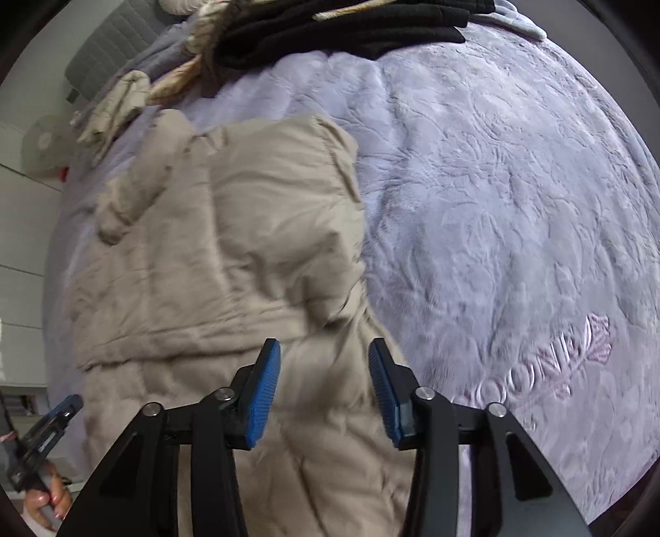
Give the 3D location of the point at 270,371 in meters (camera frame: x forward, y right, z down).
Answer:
(0.099, -0.023, 0.037)

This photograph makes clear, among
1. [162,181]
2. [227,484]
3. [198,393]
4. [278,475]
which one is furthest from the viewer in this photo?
[162,181]

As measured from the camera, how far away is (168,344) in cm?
18.3

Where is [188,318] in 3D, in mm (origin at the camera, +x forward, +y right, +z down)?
(172, -105, 28)

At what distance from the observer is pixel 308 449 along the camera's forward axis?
150 millimetres

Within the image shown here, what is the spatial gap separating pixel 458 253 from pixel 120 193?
0.39 meters

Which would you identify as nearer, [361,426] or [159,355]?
[361,426]

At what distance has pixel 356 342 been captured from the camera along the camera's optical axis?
15.8 centimetres

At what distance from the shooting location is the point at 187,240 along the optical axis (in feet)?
0.58

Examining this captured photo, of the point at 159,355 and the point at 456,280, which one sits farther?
the point at 159,355

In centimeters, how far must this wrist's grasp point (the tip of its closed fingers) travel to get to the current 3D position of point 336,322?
3.3

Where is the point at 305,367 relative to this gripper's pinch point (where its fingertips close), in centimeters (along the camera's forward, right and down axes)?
(3.1, -1.4, 2.0)

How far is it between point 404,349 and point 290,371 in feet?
0.26

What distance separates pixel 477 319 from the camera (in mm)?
151

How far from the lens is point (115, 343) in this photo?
218mm

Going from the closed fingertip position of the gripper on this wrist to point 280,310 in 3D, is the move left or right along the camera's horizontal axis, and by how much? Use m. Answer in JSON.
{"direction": "left", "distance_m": 0.031}

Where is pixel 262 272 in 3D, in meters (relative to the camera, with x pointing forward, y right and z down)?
(0.166, -0.042, -0.006)

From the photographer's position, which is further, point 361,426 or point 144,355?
point 144,355

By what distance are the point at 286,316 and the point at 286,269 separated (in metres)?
0.03

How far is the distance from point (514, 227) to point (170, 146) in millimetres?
353

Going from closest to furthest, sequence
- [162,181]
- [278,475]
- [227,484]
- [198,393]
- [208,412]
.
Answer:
[227,484] → [208,412] → [278,475] → [198,393] → [162,181]

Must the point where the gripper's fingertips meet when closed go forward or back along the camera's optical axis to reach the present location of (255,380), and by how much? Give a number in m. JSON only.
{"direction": "back", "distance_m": 0.045}

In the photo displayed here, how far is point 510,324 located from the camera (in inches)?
5.63

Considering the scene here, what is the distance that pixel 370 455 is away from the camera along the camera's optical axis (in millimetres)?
136

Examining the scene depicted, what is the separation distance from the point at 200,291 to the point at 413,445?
0.542 feet

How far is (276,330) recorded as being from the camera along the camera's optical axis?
0.17 meters

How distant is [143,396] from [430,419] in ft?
0.98
